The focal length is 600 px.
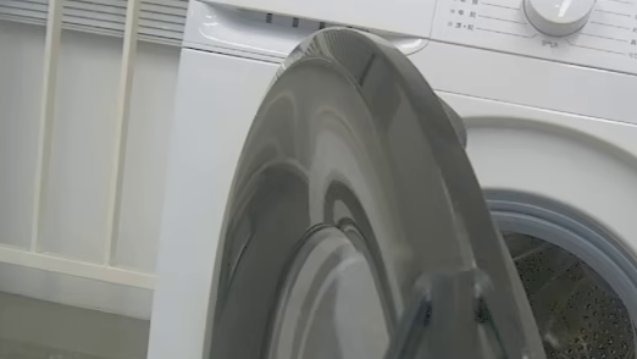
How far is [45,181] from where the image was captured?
1.449 metres

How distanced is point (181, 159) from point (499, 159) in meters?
0.261

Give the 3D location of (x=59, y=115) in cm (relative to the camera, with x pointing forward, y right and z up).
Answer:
(145.4, -55.5, 13.4)

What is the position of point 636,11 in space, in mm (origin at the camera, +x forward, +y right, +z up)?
(432, 244, 133)

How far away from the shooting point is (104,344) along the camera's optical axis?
135.0 centimetres

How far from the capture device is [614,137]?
1.406 feet

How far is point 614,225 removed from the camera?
0.443m

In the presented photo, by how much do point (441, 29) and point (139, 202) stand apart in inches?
41.92

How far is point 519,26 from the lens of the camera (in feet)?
1.487

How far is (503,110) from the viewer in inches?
17.84

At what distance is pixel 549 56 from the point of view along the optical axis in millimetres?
446

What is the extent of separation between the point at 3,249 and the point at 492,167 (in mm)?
1298

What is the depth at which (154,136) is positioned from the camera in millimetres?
1383

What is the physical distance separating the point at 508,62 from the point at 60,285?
1355 mm

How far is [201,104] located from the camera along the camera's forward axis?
521 mm

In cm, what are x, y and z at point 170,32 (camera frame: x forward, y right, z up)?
(136.6, -30.1, 30.5)
